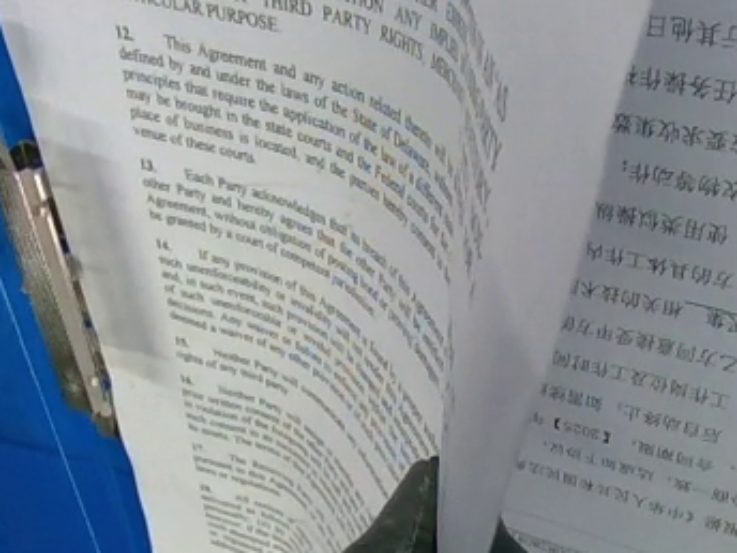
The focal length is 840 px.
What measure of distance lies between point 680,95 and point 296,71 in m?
0.079

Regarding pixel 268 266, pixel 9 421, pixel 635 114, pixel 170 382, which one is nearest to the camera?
pixel 635 114

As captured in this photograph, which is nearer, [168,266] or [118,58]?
[118,58]

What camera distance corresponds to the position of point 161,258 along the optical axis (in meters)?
0.225

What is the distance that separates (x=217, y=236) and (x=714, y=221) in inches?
4.64

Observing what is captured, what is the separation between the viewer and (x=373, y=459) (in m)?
0.230

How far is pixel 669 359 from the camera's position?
0.583 feet

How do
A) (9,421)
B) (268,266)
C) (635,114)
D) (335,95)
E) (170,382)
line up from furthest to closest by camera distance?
(9,421) → (170,382) → (268,266) → (335,95) → (635,114)

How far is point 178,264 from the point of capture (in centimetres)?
22.4

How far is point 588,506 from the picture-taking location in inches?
8.24

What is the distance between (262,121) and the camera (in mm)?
193

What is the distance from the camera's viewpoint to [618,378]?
18.5 cm

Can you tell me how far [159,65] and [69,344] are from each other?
0.245ft

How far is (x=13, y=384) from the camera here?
0.288 meters

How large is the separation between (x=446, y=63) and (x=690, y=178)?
52 millimetres

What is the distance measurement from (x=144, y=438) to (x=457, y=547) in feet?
0.622

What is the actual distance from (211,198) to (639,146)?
102 mm

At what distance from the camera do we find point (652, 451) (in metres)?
0.191

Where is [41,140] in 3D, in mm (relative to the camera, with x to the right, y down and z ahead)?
(-79, -33, 223)

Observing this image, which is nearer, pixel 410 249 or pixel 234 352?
pixel 410 249

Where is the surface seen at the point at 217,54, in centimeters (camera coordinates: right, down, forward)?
(-3.1, -4.6, 18.9)

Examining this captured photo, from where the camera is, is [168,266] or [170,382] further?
[170,382]

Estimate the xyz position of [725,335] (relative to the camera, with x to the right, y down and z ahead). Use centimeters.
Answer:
(7.5, 1.2, 16.9)
